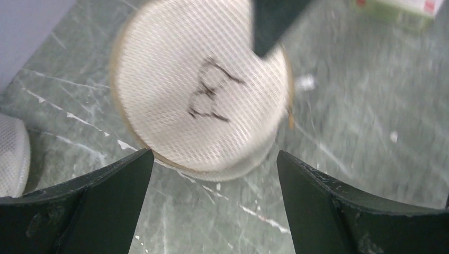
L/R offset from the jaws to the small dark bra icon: Left by 0.8cm
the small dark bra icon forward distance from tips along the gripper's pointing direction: 7.3cm
